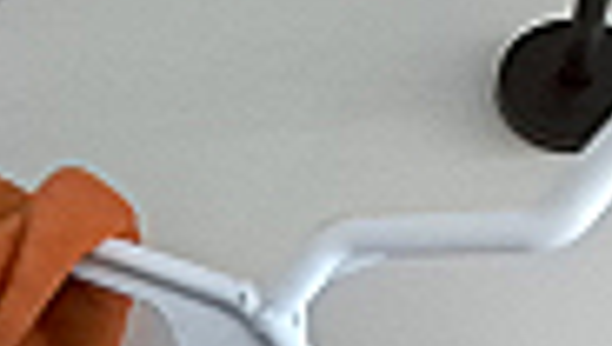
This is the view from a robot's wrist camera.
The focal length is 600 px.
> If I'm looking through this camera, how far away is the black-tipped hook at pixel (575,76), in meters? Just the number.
0.186
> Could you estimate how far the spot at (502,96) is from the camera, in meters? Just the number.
0.198
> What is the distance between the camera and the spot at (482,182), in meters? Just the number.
0.197
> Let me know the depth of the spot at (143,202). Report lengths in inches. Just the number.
8.8
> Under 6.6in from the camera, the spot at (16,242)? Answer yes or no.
Yes.
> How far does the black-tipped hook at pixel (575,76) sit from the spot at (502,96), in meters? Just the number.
0.022
